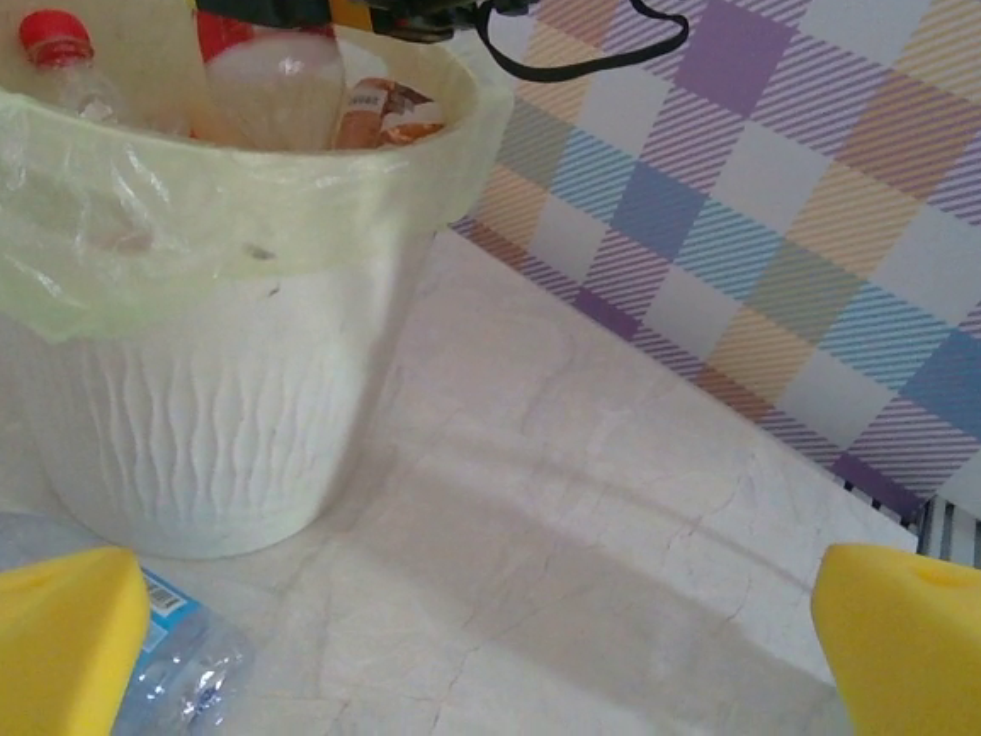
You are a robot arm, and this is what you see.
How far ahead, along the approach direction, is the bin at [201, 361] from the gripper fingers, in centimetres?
20.0
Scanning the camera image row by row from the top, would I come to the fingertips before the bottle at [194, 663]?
yes
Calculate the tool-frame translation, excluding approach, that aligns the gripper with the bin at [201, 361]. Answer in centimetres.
left by 12.4 and down by 7.4
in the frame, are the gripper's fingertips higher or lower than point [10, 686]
higher
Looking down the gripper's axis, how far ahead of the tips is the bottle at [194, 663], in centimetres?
16.2
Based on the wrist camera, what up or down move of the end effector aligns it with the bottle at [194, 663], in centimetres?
down by 23.0
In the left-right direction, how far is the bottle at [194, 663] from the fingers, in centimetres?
left by 14.3
